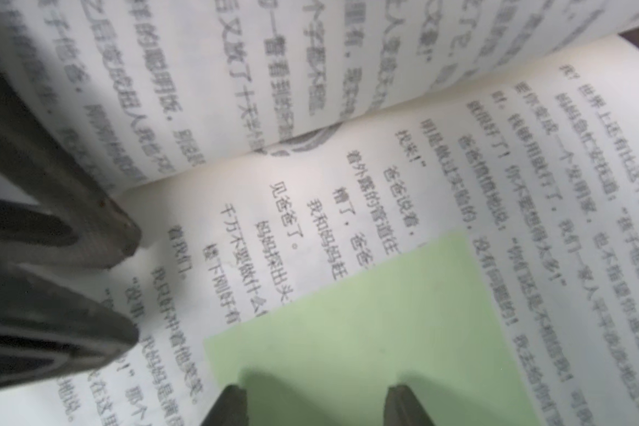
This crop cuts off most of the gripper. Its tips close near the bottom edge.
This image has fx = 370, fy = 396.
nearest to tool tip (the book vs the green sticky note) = the green sticky note
